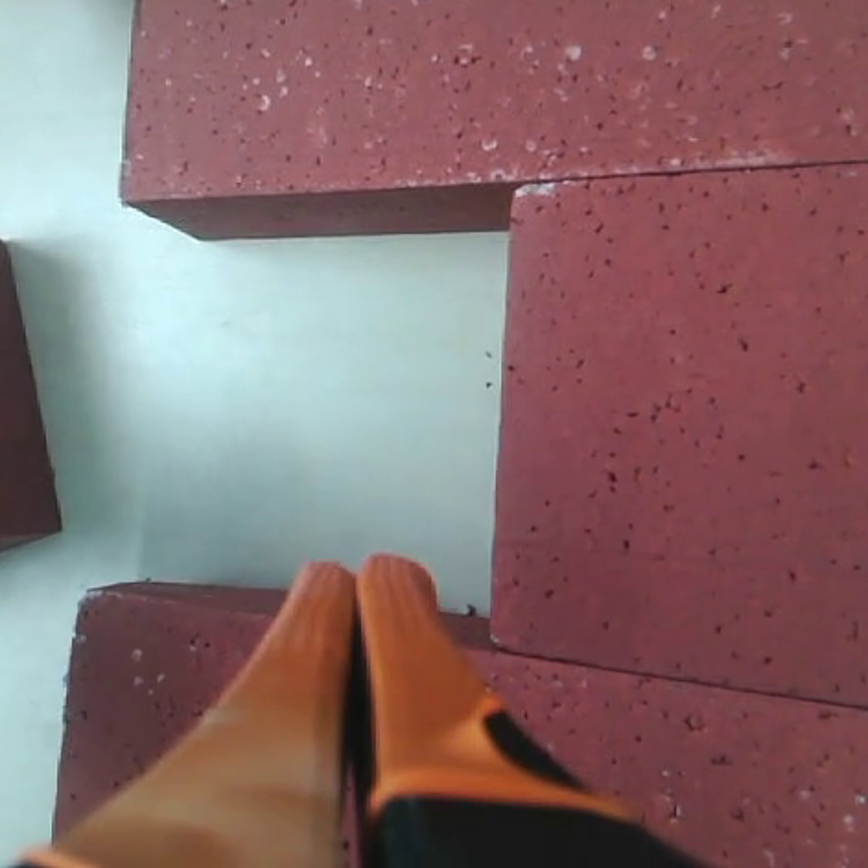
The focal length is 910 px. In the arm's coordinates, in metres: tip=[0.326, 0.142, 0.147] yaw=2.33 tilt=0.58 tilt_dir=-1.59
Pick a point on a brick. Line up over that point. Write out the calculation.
Brick: at (363, 107)
Going straight down, the gripper lands at: (544, 537)
Error right in the picture ≈ -0.056 m
Error up in the picture ≈ 0.118 m
Picture right, in the arm's axes = (cos(yaw), sin(yaw)) = (cos(2.33), sin(2.33)) = (-0.688, 0.725)
Picture up, in the arm's axes = (-sin(yaw), cos(yaw)) = (-0.725, -0.688)
Move = error right × picture right + error up × picture up = -0.056 × (-0.688, 0.725) + 0.118 × (-0.725, -0.688) = (-0.047, -0.122) m
Target = tip + move = (0.326, 0.142) + (-0.047, -0.122) = (0.279, 0.020) m
Length of the move = √((-0.047)² + (-0.122)²) = 0.131 m
Lined up before the move (within 0.02 m)? 0.131 ≥ 0.02, so no
